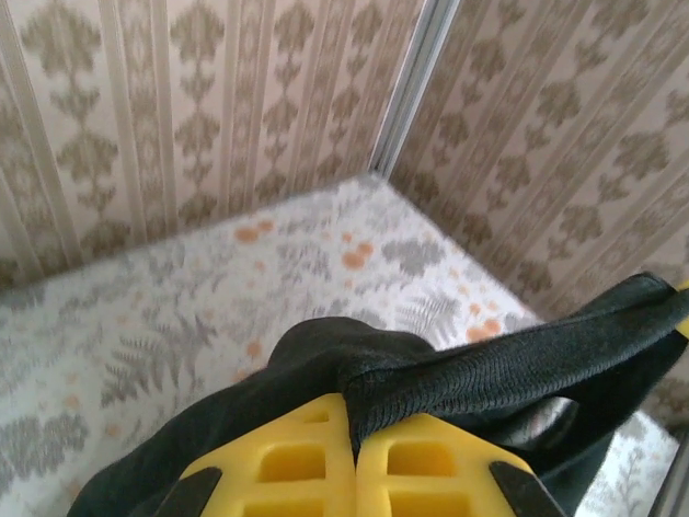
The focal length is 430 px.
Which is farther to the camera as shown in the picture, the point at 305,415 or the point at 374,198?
the point at 374,198

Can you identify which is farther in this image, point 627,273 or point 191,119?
point 627,273

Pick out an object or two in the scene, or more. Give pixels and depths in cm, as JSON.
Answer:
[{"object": "t-shirt", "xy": [506, 368], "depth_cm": 8.6}]

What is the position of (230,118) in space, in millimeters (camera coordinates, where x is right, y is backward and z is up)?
(-163, -609, 199)

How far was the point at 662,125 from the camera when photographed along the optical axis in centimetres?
56.3

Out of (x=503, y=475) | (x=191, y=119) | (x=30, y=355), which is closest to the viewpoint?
(x=503, y=475)

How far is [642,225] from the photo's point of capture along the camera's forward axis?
2.038 ft

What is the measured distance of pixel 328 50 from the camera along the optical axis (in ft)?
2.12

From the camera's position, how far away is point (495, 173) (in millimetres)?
768

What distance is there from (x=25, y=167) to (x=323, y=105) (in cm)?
43.4

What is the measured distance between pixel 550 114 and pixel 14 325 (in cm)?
79.7

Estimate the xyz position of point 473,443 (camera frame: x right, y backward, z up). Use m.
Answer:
(0.021, -0.069, -0.030)

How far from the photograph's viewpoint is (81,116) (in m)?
0.47

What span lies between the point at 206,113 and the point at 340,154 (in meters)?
0.32

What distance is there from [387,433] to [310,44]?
64.0cm

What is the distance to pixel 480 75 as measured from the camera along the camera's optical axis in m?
0.72

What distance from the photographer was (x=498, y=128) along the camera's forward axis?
73.4 centimetres

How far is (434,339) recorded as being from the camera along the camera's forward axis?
0.66 m
